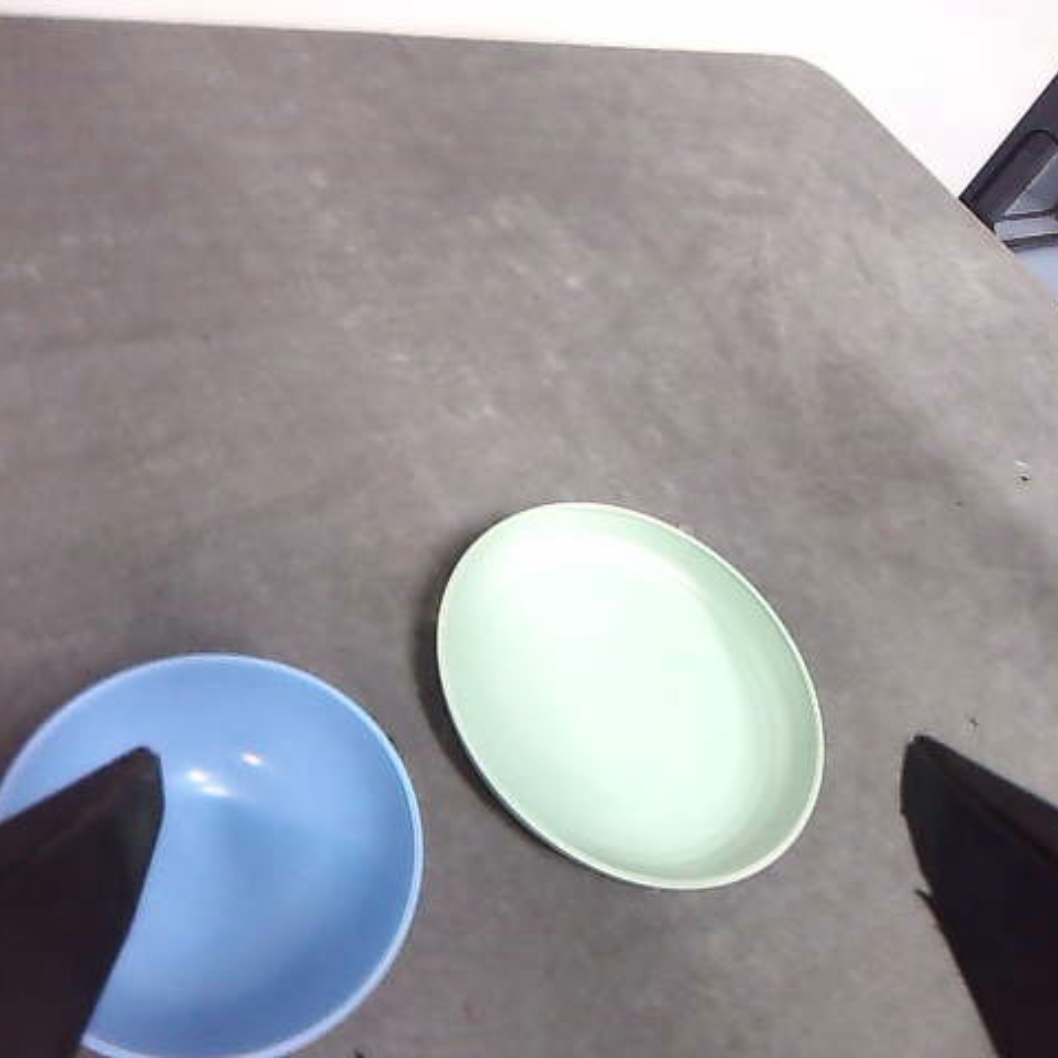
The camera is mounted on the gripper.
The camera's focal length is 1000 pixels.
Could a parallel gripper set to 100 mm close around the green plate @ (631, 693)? no
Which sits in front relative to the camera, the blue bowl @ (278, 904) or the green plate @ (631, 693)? The blue bowl, it seems.
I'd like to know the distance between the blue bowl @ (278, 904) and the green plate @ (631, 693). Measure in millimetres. Somewhere around 197 mm.
